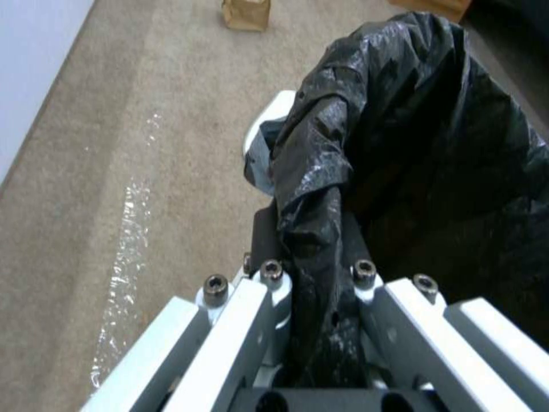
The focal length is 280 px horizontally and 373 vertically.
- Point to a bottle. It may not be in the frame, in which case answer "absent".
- absent
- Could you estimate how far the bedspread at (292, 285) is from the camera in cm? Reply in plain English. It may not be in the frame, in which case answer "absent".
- absent
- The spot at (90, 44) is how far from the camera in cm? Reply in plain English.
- The depth is 68 centimetres.
